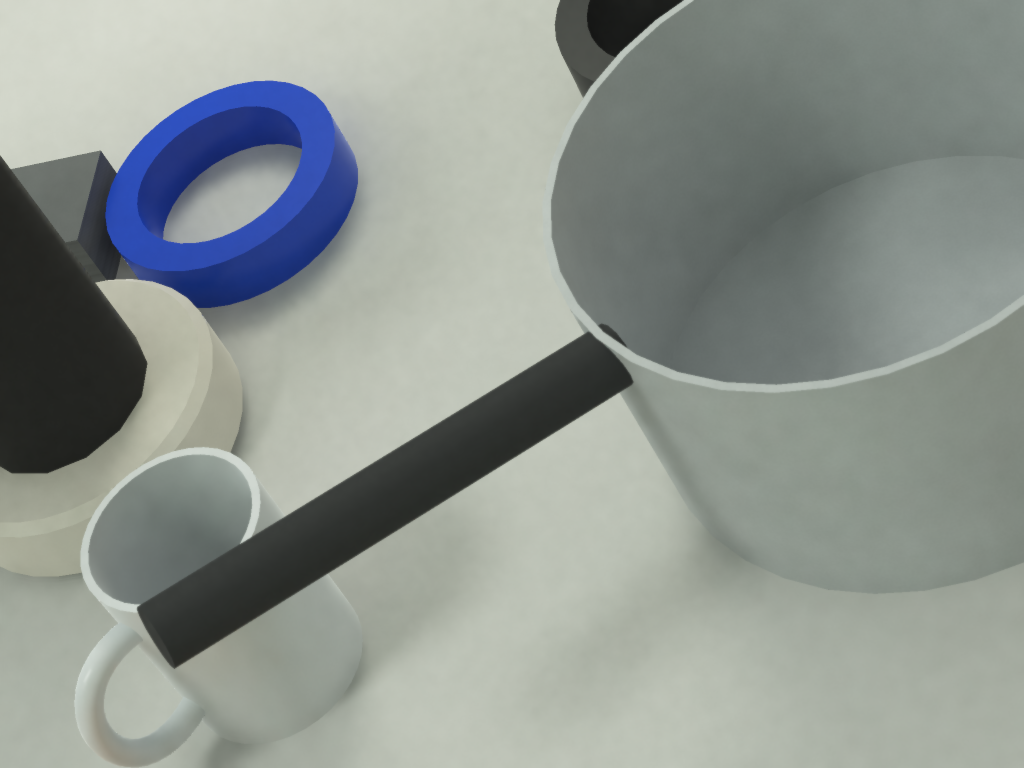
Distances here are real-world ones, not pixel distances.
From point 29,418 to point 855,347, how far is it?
30.7 centimetres

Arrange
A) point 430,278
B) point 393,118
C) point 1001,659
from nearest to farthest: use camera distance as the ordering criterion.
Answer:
point 1001,659
point 430,278
point 393,118

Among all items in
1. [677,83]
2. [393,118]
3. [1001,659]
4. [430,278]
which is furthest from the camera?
[393,118]

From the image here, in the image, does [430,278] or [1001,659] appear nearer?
[1001,659]

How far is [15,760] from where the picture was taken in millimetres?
957

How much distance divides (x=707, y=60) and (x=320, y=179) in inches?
8.05

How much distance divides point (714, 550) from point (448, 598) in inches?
3.91

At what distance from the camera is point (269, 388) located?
102.9 centimetres

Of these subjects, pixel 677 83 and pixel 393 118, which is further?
pixel 393 118

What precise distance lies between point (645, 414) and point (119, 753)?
21.5 centimetres

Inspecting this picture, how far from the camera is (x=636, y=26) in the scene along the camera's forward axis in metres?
1.060

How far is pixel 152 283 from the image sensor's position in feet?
3.423

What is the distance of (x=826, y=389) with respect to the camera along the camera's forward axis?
774 millimetres

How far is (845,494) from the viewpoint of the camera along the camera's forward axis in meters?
0.818

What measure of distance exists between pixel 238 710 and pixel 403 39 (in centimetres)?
35.4

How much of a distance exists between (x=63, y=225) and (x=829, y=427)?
0.420 m

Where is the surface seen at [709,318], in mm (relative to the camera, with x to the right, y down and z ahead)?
(73, -24, 961)

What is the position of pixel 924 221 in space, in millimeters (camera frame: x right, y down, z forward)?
(151, -60, 952)

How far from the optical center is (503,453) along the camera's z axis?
808 mm

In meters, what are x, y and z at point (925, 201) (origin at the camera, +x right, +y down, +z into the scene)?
(0.152, -0.067, 0.958)

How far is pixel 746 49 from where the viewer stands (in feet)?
3.033

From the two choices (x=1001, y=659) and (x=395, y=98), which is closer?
(x=1001, y=659)

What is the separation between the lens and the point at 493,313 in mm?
1010
